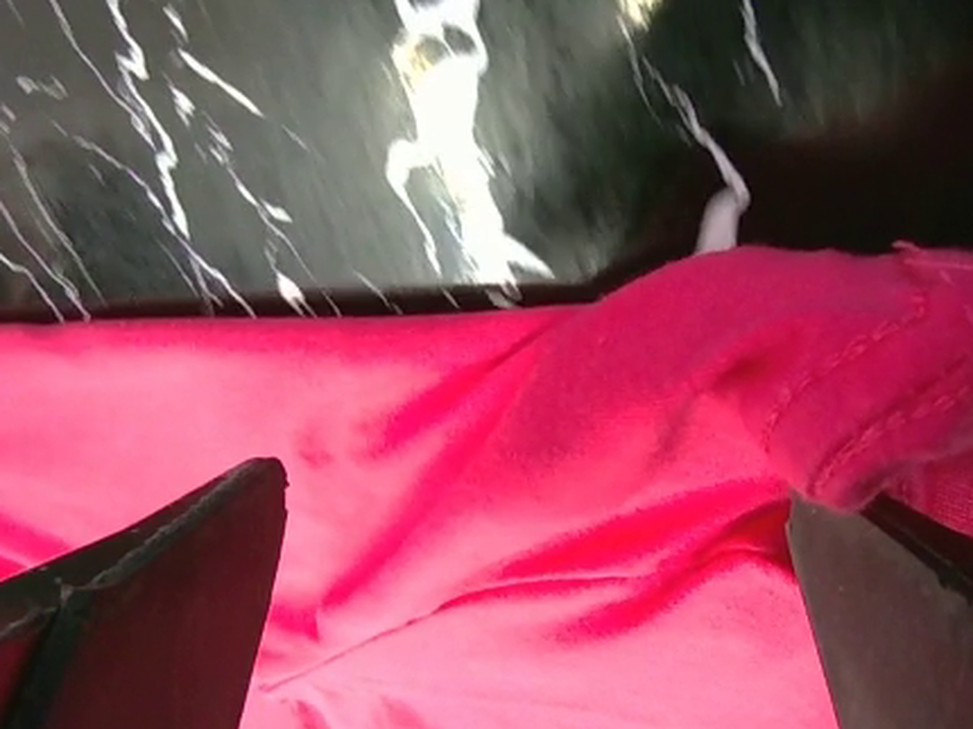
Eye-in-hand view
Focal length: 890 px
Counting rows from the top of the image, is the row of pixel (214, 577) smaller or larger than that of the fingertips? larger
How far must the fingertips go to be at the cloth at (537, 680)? around 81 mm
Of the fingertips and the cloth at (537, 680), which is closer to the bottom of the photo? the cloth at (537, 680)
